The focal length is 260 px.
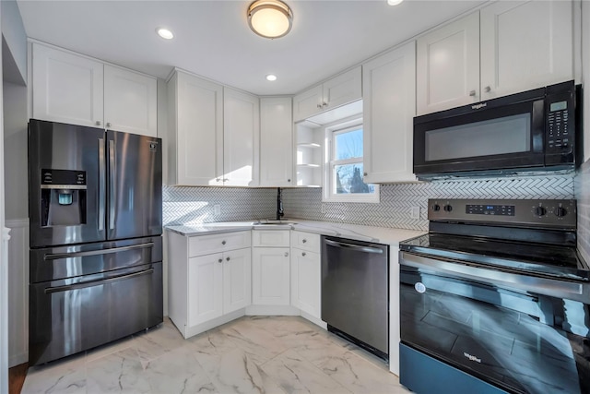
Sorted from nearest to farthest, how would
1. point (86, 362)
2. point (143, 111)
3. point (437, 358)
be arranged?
1. point (437, 358)
2. point (86, 362)
3. point (143, 111)

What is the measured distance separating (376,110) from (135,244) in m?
2.32

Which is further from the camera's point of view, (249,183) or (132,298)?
(249,183)

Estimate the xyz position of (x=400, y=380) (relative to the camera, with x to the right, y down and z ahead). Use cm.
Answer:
(67, 116, 163)

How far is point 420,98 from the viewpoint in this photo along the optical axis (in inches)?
72.8

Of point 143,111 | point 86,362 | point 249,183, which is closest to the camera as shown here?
point 86,362

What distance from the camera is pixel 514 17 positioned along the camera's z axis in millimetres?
1467

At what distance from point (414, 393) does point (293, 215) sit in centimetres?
217

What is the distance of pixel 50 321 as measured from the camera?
1.84 meters

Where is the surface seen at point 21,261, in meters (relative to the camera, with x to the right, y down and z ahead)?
(-1.97, 0.47, 1.86)

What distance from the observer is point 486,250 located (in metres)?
1.37

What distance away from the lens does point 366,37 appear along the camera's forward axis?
1874mm

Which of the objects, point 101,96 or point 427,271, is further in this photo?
point 101,96

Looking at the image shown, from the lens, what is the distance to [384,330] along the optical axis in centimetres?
179

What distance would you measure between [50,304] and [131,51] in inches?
78.0

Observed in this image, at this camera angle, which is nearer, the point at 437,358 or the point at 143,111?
the point at 437,358

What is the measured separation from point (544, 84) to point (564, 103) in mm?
175

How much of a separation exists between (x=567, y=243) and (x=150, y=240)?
2.94m

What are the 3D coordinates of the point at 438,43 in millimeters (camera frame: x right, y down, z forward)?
(984, -1051, 1770)

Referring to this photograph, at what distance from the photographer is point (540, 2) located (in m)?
1.38

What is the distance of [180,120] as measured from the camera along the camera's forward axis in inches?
93.0

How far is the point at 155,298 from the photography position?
2334 millimetres

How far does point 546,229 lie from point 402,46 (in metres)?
1.54
